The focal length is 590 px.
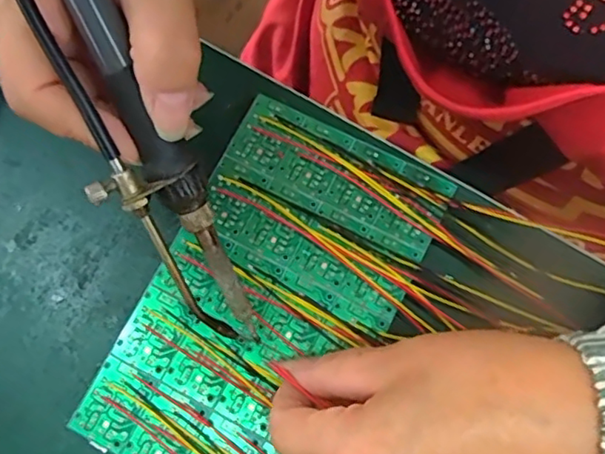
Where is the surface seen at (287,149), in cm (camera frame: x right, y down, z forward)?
(-0.8, -3.6, 28.0)

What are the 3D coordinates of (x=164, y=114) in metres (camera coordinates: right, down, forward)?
(-0.046, -0.037, 0.193)

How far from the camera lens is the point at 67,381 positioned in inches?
10.23

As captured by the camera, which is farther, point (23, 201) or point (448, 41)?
point (23, 201)

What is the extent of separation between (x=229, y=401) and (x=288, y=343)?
0.116 feet

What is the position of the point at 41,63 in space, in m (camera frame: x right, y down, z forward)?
(-0.082, -0.051, 0.183)

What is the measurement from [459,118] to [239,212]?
0.399 feet

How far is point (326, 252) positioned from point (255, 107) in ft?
0.258

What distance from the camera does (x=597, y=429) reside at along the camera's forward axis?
166 mm

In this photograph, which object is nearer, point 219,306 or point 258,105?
point 219,306

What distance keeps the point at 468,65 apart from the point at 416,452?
158mm

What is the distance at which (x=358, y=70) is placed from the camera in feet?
1.202

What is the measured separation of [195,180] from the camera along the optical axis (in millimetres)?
208

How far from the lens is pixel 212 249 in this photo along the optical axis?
22.4cm

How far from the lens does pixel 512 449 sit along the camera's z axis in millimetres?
167

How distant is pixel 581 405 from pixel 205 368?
146mm

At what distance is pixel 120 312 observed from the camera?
0.271 metres

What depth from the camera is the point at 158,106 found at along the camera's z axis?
0.191 m

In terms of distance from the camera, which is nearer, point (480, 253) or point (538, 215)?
point (480, 253)

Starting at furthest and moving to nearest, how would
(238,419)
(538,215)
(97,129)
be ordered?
(538,215) > (238,419) > (97,129)

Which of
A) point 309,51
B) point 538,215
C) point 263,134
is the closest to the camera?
point 263,134

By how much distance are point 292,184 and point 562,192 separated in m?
0.132

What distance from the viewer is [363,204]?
10.81 inches
